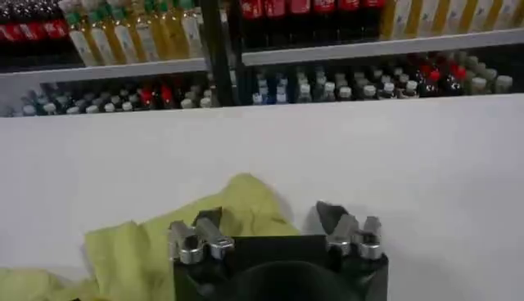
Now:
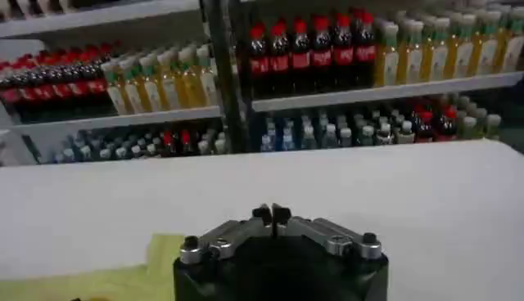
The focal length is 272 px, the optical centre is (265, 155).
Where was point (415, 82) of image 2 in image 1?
[427, 35]
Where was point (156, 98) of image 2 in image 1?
[130, 47]
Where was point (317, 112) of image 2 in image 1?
[313, 69]
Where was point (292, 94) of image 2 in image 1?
[288, 46]
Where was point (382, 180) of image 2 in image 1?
[416, 141]
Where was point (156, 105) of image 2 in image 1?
[130, 55]
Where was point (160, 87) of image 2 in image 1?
[134, 34]
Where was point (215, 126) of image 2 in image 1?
[200, 82]
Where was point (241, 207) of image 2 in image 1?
[238, 174]
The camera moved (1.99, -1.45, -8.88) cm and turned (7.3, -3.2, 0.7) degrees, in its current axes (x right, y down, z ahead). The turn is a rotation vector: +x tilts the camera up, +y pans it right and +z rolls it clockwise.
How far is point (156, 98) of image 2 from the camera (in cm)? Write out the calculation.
Match in image 1: (130, 47)
Lens distortion: small
Corrected for the turn = (130, 47) rotated by (-7.3, 3.2, -0.7) degrees = (152, 89)
Parallax in y = 89 - 98 = -9 px, too small to triangulate
Depth by eye: about 100.2 cm
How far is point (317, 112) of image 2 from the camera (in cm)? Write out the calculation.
Match in image 1: (313, 69)
Lens distortion: small
Corrected for the turn = (313, 69) rotated by (-7.3, 3.2, -0.7) degrees = (326, 104)
Parallax in x = 326 - 317 = 9 px, too small to triangulate
Depth by eye: about 114.4 cm
